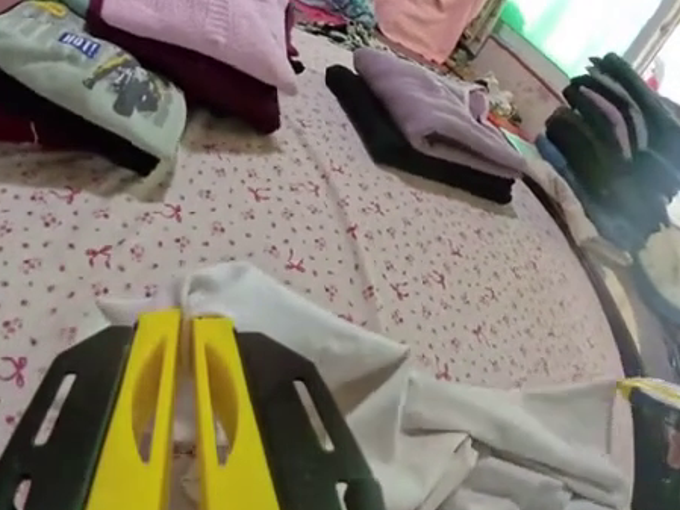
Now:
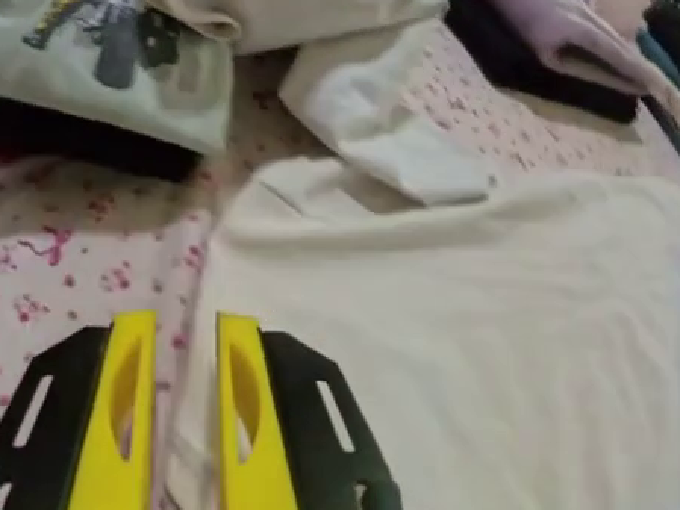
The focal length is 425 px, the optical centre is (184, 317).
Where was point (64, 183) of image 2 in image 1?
[80, 167]
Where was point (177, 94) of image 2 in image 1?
[152, 125]
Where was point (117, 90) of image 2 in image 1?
[123, 117]
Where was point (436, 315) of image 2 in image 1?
[290, 270]
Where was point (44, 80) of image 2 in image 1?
[88, 105]
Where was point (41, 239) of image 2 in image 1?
[63, 191]
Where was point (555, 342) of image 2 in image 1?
[382, 304]
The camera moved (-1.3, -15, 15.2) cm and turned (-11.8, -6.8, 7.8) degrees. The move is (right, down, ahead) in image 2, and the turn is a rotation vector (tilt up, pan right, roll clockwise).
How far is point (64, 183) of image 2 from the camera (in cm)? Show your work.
In image 1: (80, 167)
Lens distortion: too large to triangulate
Estimated depth ≈ 25.2 cm
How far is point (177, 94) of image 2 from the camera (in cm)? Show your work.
In image 1: (152, 125)
Lens distortion: too large to triangulate
Estimated depth ≈ 20.6 cm
